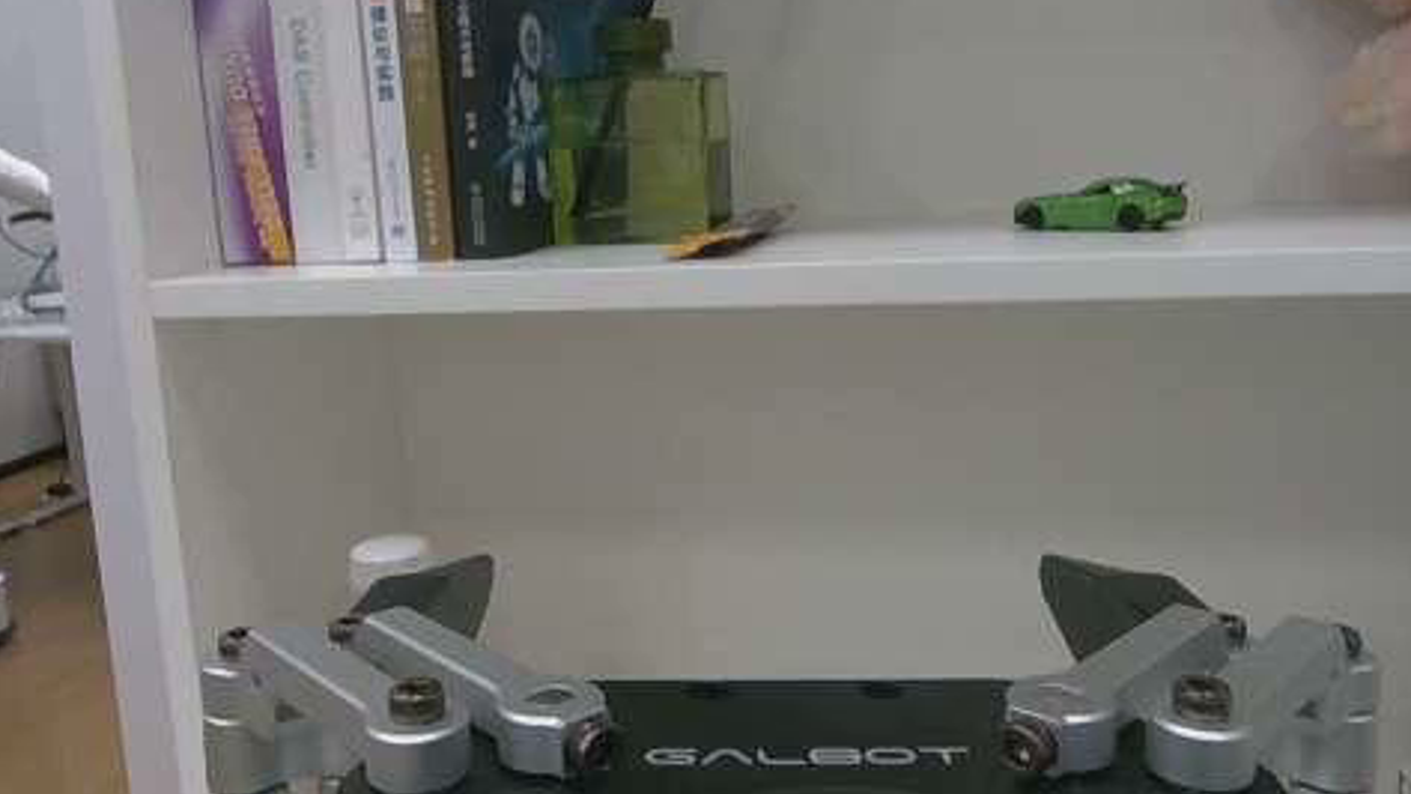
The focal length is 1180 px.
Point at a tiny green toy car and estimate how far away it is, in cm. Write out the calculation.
Pixel: (1099, 204)
Opposite edges: (1015, 204), (1191, 204)
Span in pixels = 1191 - 1015 = 176 px
Actual span ≈ 8.2 cm
Depth = focal length · actual span / span in pixels = 1180 · 8.2 / 176 = 55.0 cm
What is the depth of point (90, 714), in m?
2.447
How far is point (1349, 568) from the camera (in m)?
0.701
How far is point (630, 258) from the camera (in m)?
0.558
